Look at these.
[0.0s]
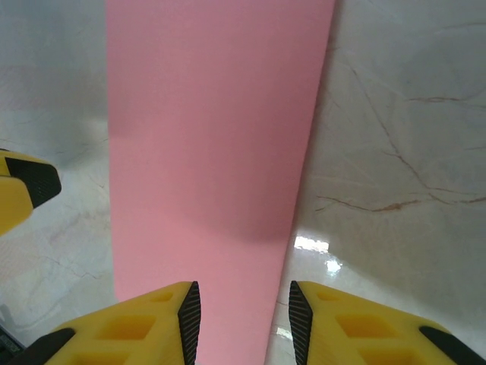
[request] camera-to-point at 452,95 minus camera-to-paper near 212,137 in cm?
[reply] -4.4 cm.
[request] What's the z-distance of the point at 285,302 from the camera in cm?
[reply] 12.1 cm.
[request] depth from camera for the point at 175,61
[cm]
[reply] 11.8 cm.
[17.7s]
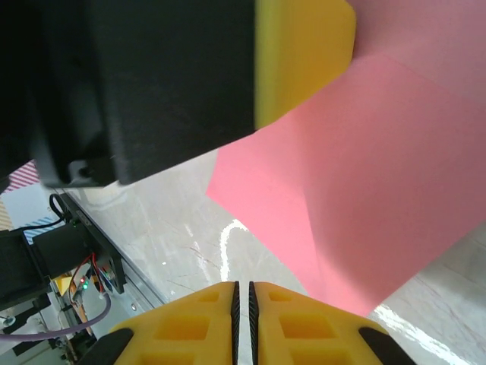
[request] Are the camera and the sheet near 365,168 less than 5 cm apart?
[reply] No.
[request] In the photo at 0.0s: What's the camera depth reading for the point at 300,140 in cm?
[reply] 9.9 cm.
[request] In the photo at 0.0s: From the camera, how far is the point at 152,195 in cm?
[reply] 14.9 cm.
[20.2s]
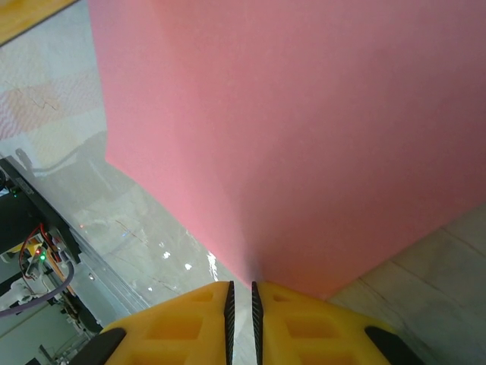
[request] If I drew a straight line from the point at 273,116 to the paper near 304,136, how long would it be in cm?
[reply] 0.7 cm.
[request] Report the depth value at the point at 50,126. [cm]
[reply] 16.7 cm.
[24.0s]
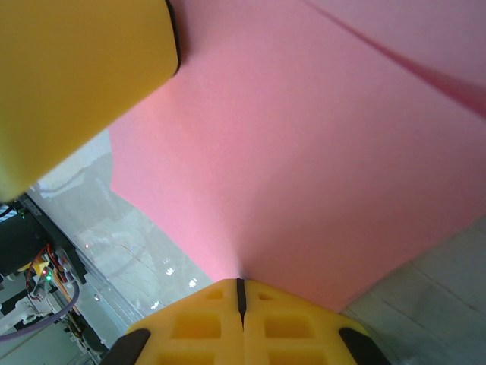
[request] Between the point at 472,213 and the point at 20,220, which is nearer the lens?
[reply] The point at 472,213.
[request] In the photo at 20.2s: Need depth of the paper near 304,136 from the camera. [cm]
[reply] 5.4 cm.
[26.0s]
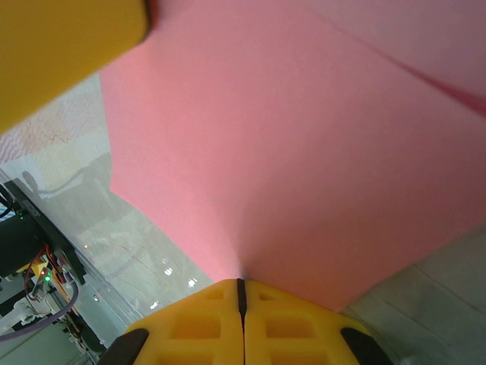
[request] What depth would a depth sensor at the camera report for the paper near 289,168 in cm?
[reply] 5.8 cm.
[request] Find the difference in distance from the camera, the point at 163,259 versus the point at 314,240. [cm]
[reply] 7.3 cm.
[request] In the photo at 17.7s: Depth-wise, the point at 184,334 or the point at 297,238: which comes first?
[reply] The point at 184,334.
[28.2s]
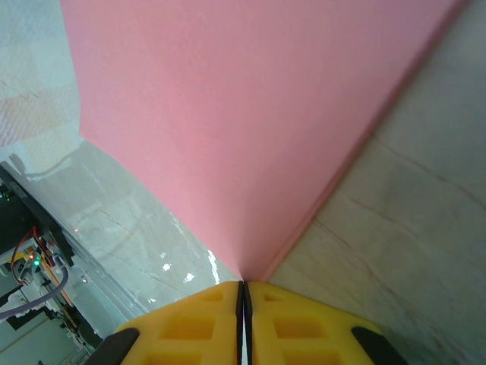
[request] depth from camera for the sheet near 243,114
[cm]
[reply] 6.1 cm.
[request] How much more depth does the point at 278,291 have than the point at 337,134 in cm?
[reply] 3.1 cm.
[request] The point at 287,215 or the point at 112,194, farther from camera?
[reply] The point at 112,194.
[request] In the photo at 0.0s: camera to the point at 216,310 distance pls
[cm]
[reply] 14.5 cm.
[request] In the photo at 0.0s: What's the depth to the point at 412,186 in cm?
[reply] 8.4 cm.
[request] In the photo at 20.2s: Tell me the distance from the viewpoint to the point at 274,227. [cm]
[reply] 7.3 cm.
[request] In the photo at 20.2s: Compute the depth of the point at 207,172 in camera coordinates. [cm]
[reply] 8.1 cm.
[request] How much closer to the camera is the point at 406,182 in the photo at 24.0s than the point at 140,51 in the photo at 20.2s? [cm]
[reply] 3.0 cm.
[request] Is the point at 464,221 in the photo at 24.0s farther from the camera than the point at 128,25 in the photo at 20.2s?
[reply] No.
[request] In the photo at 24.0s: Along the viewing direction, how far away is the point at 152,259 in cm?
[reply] 14.8 cm.
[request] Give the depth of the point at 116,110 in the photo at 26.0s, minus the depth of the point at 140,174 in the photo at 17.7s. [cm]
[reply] 2.8 cm.
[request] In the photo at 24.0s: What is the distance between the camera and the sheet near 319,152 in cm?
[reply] 5.2 cm.
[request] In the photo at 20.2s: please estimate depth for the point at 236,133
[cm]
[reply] 6.5 cm.
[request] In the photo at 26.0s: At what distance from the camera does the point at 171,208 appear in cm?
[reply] 10.3 cm.
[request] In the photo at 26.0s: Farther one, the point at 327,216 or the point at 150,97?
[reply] The point at 150,97.
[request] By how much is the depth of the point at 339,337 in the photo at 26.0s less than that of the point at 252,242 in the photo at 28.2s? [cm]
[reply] 2.3 cm.
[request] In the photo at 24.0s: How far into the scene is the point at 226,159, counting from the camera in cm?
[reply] 7.0 cm.
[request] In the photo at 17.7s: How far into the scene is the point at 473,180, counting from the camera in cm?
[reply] 7.4 cm.
